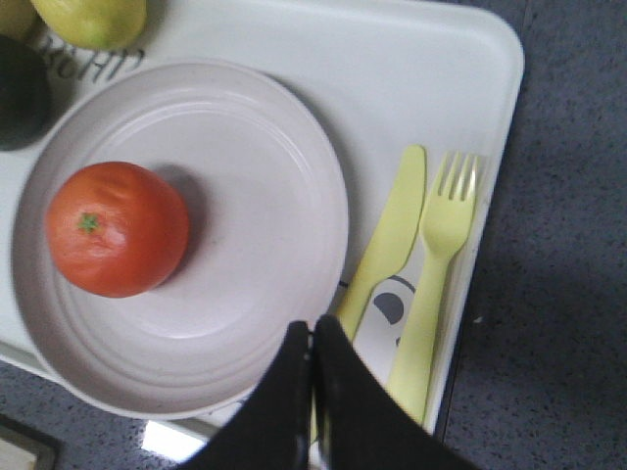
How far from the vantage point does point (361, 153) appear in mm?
277

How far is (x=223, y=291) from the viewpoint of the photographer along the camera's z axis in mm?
274

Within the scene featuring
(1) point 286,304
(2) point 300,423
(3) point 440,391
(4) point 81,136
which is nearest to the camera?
(2) point 300,423

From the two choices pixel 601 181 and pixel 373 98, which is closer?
pixel 601 181

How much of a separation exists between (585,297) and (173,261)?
20.7 centimetres

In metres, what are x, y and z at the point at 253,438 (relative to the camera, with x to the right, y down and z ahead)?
(-0.008, 0.030, 0.068)

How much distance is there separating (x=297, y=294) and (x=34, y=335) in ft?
0.473

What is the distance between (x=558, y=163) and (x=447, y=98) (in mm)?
69

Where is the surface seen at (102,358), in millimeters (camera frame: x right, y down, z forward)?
(-117, 76, 272)

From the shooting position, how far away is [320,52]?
0.972 ft

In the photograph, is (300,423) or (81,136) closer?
(300,423)

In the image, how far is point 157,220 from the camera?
0.236 m

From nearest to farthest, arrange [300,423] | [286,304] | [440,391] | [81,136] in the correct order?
[300,423] → [440,391] → [286,304] → [81,136]

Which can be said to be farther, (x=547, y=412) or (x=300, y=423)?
(x=547, y=412)

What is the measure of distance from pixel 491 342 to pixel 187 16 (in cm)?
27.1

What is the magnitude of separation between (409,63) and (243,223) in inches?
5.32

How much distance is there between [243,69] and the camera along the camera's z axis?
11.20 inches

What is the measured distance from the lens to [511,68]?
0.267 meters

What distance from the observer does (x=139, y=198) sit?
0.771 ft

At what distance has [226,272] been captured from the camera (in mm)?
276

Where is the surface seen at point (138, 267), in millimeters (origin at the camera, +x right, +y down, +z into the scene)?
(-83, 21, 234)

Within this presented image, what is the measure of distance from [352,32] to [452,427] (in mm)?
228

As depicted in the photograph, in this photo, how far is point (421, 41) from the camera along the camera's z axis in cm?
28.4
